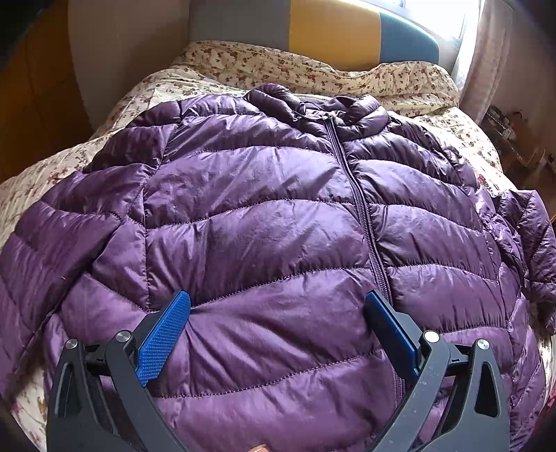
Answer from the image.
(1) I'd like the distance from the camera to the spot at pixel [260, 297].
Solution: 0.100 m
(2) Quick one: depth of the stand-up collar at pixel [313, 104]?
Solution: 0.253 m
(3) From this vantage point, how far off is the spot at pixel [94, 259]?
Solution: 0.095 m
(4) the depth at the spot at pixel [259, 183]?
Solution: 0.145 m
